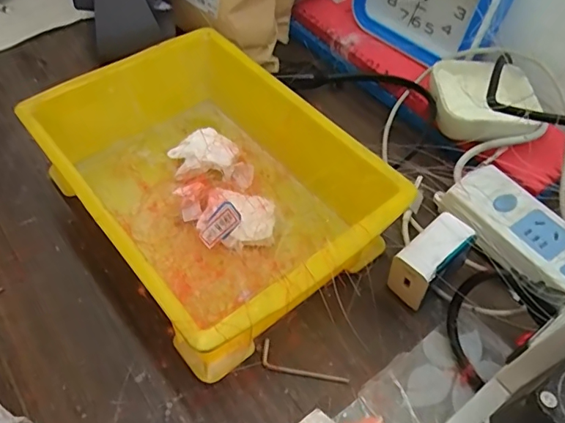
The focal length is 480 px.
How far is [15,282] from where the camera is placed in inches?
13.12

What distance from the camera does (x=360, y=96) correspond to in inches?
20.26

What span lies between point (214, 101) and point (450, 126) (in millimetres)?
210

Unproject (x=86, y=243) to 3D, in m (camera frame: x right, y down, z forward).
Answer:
(-0.153, 0.025, 0.362)

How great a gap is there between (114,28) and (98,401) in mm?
419

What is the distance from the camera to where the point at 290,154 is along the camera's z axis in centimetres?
36.1

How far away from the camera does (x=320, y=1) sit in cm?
54.0

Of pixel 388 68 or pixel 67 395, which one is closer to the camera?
pixel 67 395

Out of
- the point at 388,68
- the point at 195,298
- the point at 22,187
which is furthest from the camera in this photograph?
the point at 388,68

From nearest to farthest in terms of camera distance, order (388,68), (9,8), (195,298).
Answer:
(195,298) < (388,68) < (9,8)

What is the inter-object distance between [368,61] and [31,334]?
0.386 meters

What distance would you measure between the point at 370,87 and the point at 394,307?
237 mm

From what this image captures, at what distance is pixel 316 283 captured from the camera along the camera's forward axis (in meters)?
0.275

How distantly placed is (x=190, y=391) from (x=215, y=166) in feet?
0.569

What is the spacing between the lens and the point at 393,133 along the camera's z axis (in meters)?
0.447

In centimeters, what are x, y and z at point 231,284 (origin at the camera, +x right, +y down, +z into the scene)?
(-3.7, 5.3, 34.4)

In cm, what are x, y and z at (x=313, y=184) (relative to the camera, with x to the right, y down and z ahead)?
(2.1, -1.9, 33.6)

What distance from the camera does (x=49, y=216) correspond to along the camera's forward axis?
36.8 cm

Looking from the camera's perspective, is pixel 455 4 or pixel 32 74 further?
pixel 32 74

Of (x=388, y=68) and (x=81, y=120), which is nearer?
(x=81, y=120)

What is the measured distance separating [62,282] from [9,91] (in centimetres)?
24.6

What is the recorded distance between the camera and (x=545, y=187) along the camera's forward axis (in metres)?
0.398

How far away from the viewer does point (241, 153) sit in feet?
1.333
